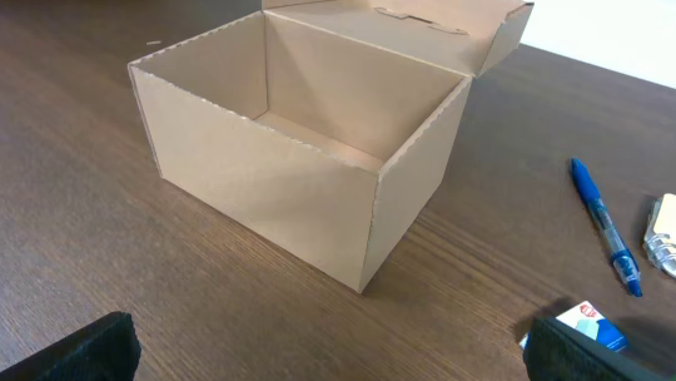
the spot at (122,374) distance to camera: 3 in
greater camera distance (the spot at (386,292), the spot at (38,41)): the spot at (38,41)
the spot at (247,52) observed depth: 14 in
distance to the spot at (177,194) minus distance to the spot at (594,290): 2 in
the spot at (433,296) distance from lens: 11 in
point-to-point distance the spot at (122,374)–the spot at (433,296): 8 in
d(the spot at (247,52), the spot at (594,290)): 13 in
